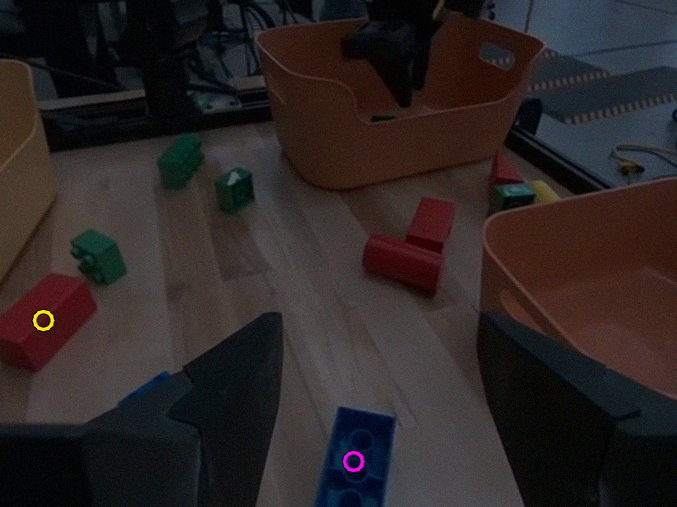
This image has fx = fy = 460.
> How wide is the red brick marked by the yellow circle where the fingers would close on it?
~4.2 cm
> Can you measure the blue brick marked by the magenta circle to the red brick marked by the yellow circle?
~21.6 cm
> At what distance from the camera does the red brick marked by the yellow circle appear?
~29.2 cm
